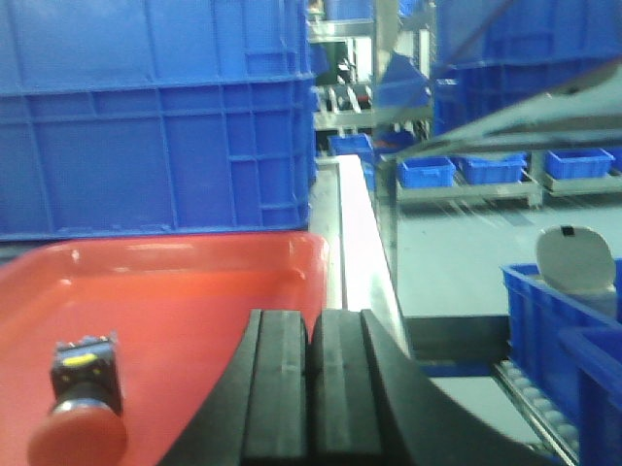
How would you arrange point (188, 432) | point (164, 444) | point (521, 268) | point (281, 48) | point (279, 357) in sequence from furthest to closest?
point (521, 268), point (281, 48), point (164, 444), point (279, 357), point (188, 432)

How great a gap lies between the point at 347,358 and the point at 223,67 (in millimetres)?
428

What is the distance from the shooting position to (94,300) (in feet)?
1.273

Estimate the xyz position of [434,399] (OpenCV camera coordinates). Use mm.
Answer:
(20, 29, 78)

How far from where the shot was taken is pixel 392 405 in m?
0.075

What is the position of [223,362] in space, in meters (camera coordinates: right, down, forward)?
(-0.054, 0.089, 0.298)

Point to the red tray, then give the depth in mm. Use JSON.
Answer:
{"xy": [176, 302], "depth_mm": 377}

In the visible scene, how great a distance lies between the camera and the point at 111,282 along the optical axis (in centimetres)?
42.0

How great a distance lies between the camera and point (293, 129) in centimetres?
49.4

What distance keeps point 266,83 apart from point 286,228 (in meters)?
0.150

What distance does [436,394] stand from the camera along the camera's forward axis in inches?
3.14

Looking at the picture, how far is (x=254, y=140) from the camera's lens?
488 millimetres

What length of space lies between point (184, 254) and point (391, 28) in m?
0.501

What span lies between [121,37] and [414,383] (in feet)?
1.581

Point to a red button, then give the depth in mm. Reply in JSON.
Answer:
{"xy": [83, 409], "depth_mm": 210}

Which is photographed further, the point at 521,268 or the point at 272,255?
the point at 521,268

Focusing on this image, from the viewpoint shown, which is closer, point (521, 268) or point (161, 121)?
point (161, 121)

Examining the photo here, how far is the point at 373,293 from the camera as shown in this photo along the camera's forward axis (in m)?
0.336

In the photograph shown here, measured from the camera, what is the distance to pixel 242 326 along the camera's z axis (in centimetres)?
33.8
